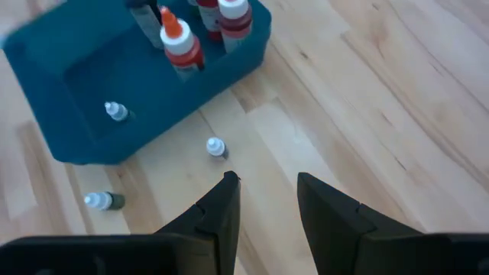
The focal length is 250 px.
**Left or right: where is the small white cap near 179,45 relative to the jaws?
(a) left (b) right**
a

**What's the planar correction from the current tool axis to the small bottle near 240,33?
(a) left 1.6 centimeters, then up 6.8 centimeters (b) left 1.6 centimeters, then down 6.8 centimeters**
a

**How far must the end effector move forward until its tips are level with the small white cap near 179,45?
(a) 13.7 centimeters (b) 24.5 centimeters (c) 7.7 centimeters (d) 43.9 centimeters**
a

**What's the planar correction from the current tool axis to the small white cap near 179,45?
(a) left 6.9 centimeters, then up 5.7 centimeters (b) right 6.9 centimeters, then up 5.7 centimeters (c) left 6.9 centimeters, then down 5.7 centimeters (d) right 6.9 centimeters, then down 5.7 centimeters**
a

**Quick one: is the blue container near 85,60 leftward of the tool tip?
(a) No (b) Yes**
b

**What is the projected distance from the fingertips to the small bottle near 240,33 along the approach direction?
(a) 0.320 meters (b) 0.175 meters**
b

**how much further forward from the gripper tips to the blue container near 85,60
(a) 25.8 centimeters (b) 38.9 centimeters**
a

